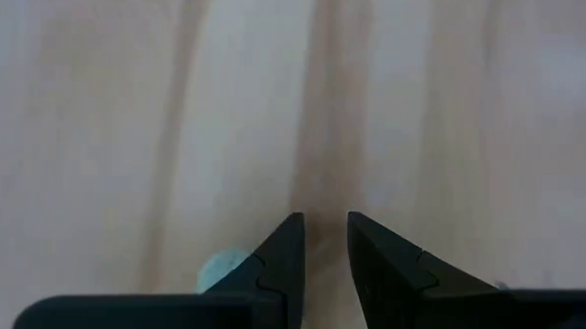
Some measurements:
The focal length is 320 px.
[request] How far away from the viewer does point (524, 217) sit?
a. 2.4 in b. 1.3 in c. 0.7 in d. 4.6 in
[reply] d
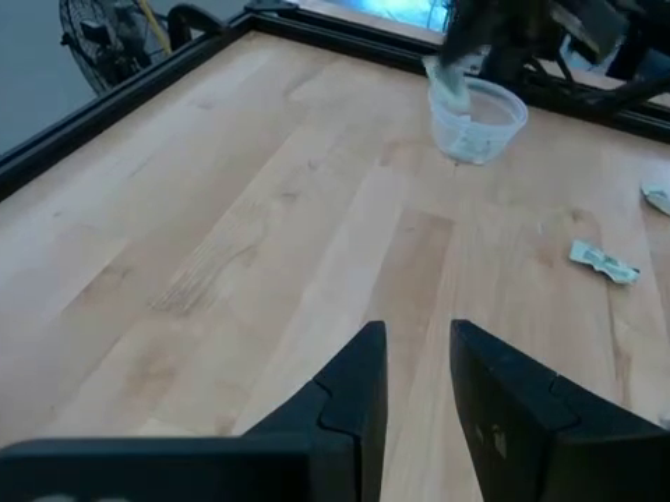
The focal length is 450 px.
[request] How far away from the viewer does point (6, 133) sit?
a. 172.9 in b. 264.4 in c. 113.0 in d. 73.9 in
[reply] d
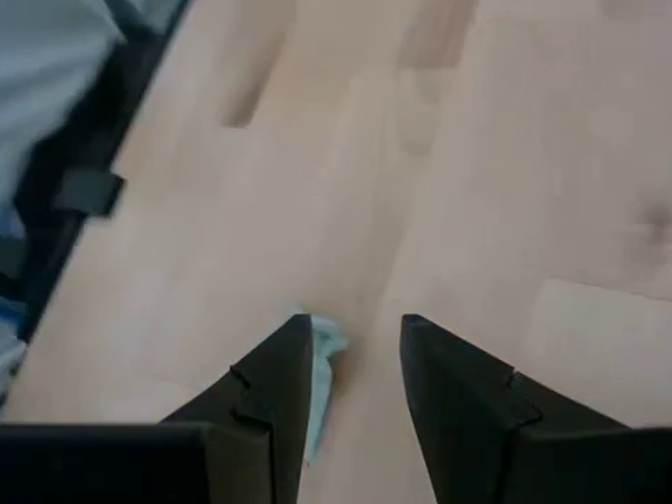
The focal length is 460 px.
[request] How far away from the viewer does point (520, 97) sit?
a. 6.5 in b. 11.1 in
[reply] a
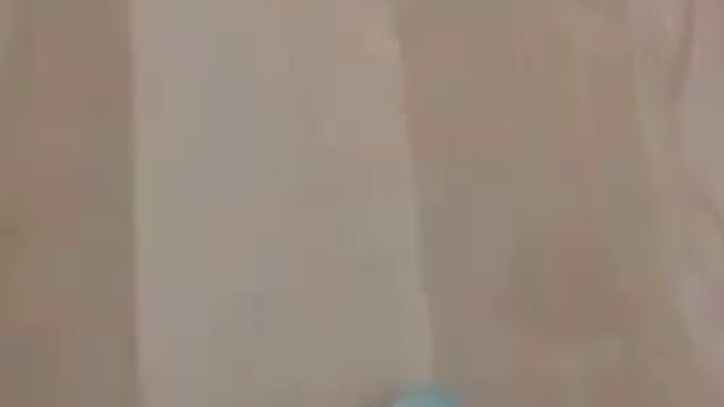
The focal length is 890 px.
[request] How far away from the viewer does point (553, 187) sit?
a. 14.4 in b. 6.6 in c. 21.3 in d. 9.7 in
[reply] b
